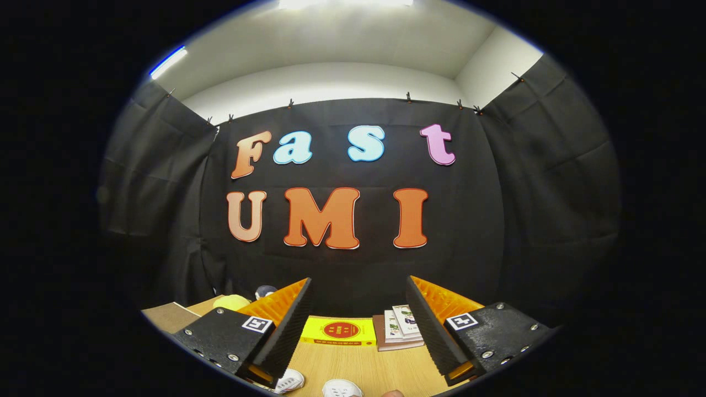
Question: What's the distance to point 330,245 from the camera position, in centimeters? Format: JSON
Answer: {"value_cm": 79.7}

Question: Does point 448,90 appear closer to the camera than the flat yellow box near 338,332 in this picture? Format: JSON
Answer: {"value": false}

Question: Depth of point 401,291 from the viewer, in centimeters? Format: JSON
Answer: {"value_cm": 73.0}

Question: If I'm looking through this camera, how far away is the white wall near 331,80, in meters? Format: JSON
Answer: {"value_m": 1.128}

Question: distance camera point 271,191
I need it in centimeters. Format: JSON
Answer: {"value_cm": 88.7}

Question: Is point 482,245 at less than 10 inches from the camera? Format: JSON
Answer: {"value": false}

